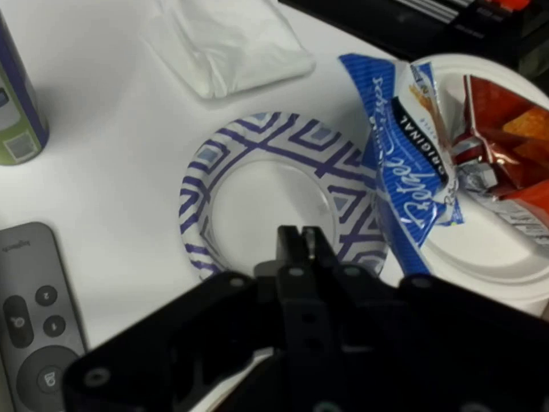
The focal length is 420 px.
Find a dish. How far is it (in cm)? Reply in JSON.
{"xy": [264, 200], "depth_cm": 31.6}
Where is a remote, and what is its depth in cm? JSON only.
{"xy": [24, 309], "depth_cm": 25.8}
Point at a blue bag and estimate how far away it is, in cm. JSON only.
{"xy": [407, 166], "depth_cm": 25.7}
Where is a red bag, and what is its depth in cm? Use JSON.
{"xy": [521, 143], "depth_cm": 32.0}
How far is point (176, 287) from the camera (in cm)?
28.7
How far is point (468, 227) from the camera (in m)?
0.350
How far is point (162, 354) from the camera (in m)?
0.092
